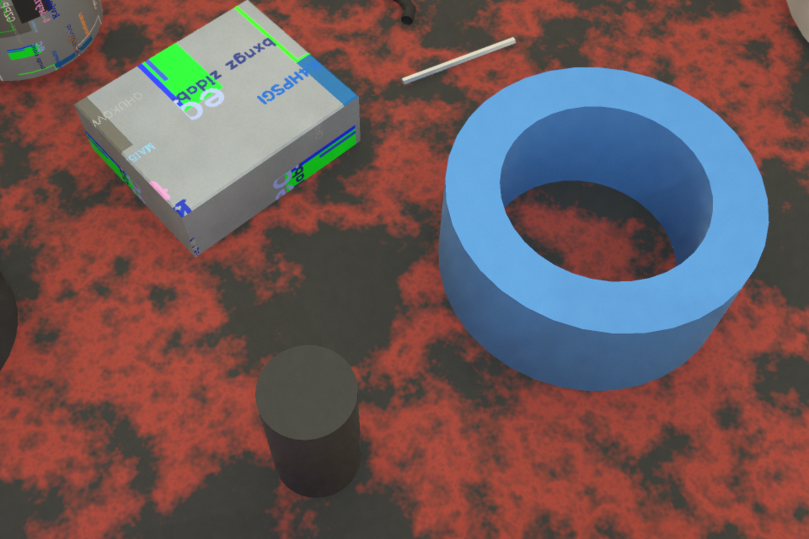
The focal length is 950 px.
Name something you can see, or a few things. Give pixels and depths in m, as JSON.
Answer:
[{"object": "box", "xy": [221, 125], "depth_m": 0.371}]

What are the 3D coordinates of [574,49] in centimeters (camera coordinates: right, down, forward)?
(7.8, -10.1, 43.6)

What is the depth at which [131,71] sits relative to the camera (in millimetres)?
384

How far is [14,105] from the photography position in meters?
0.412

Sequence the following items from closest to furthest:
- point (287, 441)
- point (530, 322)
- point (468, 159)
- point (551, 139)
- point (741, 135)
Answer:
1. point (287, 441)
2. point (530, 322)
3. point (468, 159)
4. point (551, 139)
5. point (741, 135)

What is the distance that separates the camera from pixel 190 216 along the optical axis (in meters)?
0.353

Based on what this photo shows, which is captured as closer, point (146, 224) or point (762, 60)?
point (146, 224)

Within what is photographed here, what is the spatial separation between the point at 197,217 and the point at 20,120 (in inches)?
4.36

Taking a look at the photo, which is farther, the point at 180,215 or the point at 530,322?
the point at 180,215

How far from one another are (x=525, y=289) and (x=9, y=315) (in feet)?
0.625

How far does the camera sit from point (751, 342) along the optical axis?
362mm

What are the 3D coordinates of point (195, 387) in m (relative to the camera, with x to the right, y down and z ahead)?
(-0.077, 0.044, 0.348)

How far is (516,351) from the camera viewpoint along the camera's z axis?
34.2 cm

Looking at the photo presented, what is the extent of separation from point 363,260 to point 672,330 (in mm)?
125

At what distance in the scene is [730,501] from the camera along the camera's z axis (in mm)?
331

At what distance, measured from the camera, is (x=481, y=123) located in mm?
352

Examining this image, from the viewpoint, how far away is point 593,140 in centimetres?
37.5

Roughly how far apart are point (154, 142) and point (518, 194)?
5.81 inches
